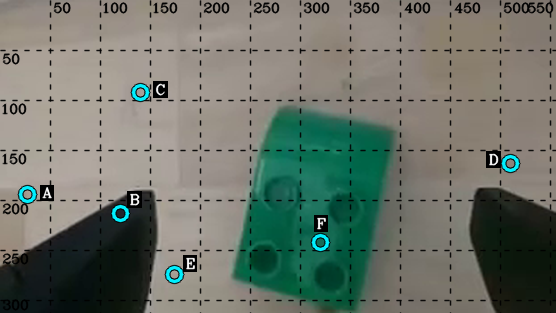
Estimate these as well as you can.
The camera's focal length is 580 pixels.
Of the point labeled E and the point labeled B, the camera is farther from the point labeled E.
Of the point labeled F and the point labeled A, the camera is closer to the point labeled F.
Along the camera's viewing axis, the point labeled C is 18.0 cm out.
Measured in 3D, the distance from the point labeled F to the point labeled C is 7.5 cm.
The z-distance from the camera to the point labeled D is 16.1 cm.
